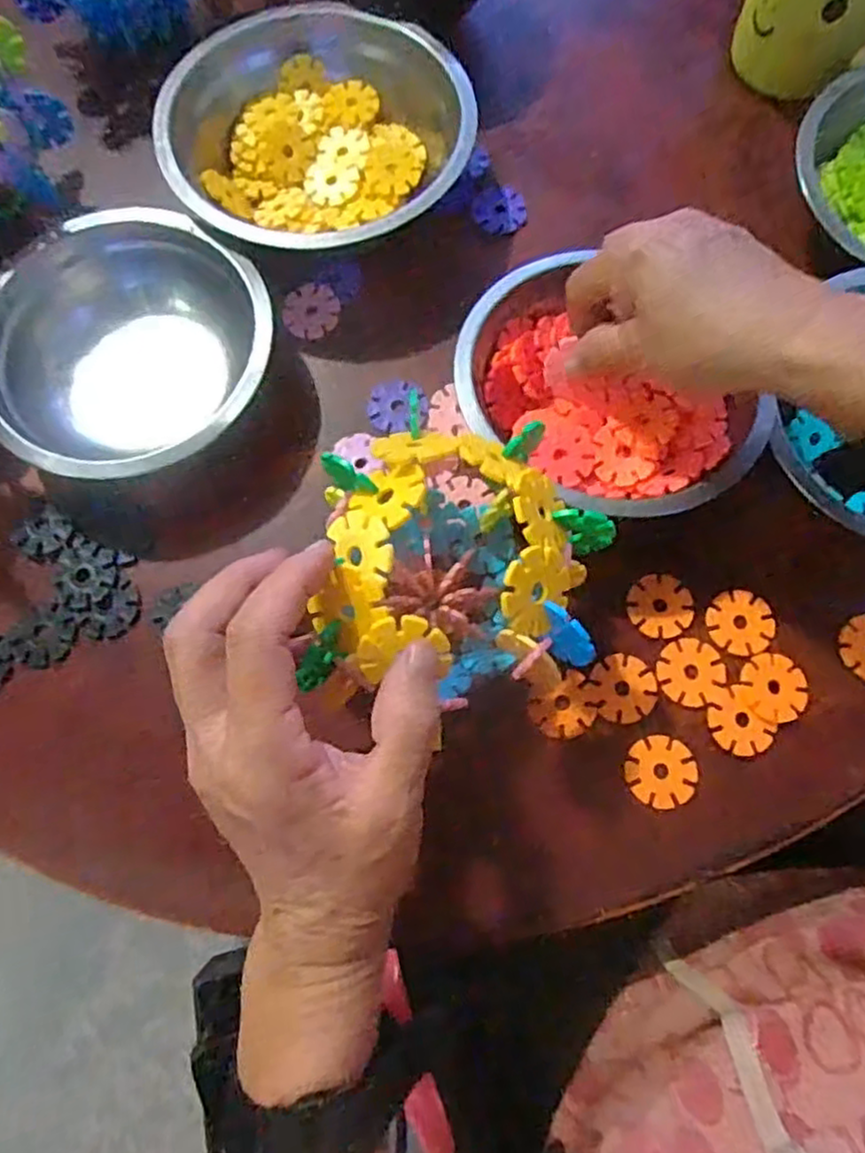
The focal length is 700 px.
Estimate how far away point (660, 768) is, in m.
0.317
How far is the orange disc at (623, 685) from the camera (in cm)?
33.0
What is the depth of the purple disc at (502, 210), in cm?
40.6
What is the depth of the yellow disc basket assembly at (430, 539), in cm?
29.0
